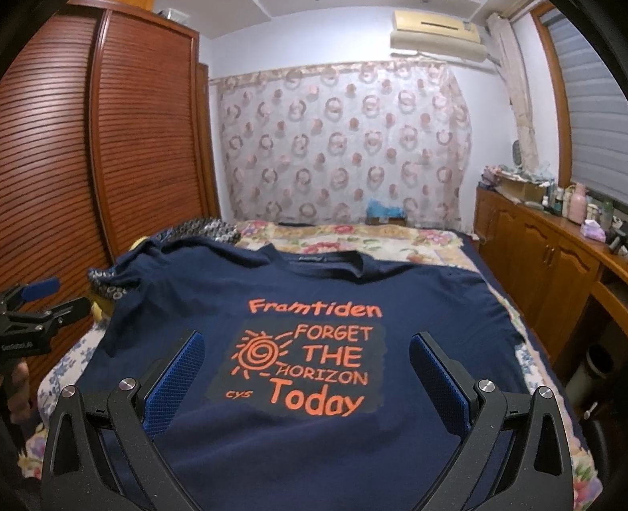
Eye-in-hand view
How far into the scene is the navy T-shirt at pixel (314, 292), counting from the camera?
Roughly 37.9 cm.
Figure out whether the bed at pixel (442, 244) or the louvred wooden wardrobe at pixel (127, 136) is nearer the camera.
That's the louvred wooden wardrobe.
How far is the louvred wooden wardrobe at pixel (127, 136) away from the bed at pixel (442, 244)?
Approximately 164.4 cm.
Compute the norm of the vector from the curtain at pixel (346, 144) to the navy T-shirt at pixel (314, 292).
Somewhere around 187.2 cm.
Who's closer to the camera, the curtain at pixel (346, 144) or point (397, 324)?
The nearer one is point (397, 324).
